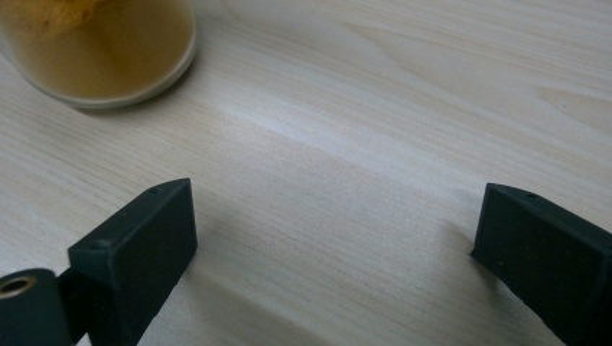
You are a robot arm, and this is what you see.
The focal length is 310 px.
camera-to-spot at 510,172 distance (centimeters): 14.9
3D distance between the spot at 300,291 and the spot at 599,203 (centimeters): 13.9
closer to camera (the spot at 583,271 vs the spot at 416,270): spot at 583,271
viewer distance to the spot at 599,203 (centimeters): 14.1
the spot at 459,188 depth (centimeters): 14.5
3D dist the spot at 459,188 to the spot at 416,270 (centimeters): 4.5
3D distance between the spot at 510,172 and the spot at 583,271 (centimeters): 9.2
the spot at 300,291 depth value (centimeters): 12.5
